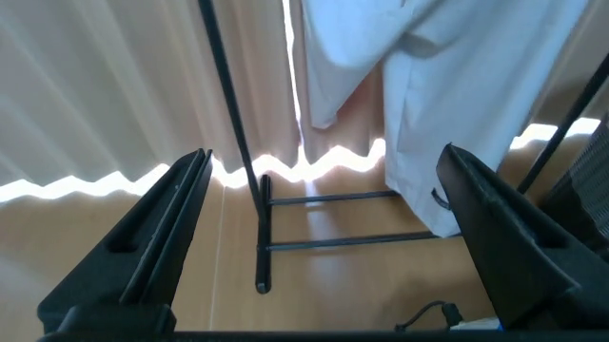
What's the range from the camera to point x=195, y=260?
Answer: 910 mm
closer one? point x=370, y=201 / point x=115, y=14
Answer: point x=115, y=14
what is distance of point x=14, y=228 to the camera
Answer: 1038 mm
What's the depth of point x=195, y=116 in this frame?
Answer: 974 mm
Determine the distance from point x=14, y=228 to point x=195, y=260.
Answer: 677 mm
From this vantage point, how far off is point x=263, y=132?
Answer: 1048 mm
